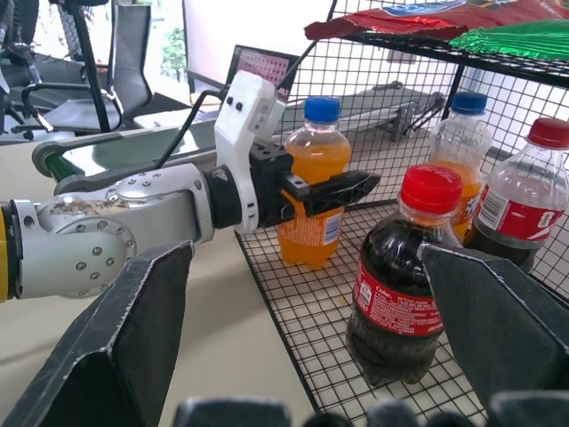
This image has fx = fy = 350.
> Tell me the distance from the viewpoint to the bottle near (311, 230).
Roughly 30.9 cm
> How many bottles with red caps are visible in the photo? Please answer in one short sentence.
There are two bottles with red caps.
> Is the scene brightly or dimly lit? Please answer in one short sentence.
The scene is brightly lit.
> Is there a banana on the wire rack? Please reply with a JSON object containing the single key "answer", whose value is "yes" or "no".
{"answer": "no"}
> Depth to the surface at (140, 284), please.
Roughly 6.9 cm
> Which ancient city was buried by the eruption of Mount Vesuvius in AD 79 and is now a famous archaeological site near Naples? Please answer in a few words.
The city of Pompeii
> Report the depth value at the surface at (516, 350).
Roughly 6.6 cm
> How far is the surface at (311, 315) from me, looking through this camera?
Roughly 29.9 cm
